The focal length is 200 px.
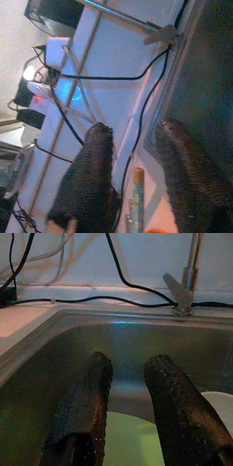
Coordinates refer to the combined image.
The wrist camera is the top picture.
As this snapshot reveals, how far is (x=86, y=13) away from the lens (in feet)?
1.511

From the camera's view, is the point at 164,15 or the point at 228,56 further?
the point at 164,15

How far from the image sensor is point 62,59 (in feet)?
1.487

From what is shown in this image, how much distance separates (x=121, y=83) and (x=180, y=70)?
0.483 ft

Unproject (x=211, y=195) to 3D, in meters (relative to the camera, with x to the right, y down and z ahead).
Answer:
(0.029, 0.024, 0.058)

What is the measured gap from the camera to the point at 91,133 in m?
0.090

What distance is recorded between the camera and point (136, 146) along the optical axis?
1.633 ft

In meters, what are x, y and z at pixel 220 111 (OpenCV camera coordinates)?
(0.219, -0.011, 0.411)

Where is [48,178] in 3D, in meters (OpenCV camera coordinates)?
(-0.171, 0.156, 0.497)

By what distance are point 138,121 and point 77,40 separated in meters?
0.247

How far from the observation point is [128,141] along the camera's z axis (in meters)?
0.510

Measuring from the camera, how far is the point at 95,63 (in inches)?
18.76

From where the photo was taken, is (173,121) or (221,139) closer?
(173,121)

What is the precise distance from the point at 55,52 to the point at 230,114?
0.408 metres

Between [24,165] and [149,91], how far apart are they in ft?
1.141

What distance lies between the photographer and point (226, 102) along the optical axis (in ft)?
1.359

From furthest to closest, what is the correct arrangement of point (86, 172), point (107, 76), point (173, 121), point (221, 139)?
1. point (107, 76)
2. point (221, 139)
3. point (173, 121)
4. point (86, 172)

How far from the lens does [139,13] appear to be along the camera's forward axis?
1.607 ft

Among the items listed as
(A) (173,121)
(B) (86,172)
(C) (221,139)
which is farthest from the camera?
(C) (221,139)

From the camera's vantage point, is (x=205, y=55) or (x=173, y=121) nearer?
(x=173, y=121)

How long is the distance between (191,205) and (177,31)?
1.644 feet

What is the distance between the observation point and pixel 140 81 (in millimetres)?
502

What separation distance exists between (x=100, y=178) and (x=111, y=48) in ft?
1.470
